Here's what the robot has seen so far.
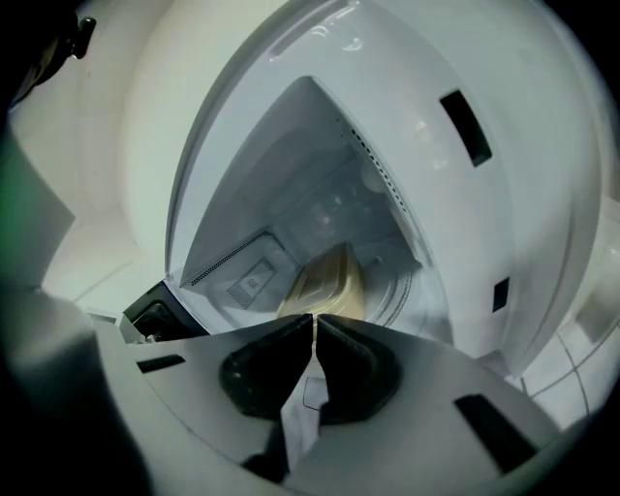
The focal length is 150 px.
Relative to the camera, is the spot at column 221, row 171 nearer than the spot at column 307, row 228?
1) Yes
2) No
1)
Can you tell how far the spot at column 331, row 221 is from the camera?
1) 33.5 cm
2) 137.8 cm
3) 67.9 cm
1)
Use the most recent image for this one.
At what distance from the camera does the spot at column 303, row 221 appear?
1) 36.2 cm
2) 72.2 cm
1)
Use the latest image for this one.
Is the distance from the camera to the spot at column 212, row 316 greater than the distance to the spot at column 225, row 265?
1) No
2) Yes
1)
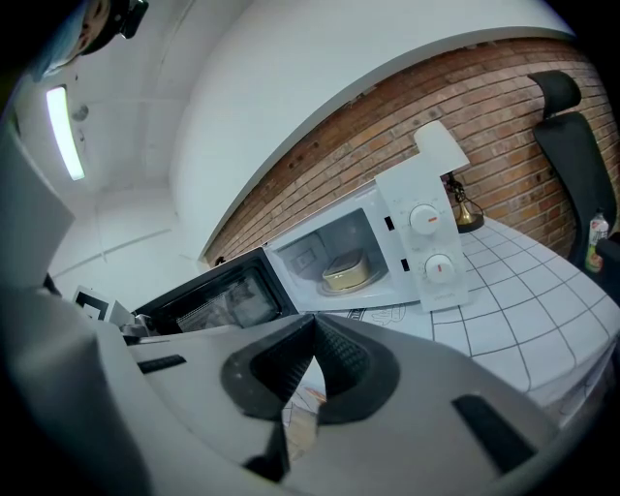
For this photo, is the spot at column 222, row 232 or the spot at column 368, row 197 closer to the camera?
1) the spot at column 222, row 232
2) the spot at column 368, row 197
2)
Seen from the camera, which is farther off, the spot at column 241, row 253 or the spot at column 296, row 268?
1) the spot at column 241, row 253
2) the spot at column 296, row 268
1)
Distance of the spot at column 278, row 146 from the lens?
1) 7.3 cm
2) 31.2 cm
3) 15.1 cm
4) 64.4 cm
4)
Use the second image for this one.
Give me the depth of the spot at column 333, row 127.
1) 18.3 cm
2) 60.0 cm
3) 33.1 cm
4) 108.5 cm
2)
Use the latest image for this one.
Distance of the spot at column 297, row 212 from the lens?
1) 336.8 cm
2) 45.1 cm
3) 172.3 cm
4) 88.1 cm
4)
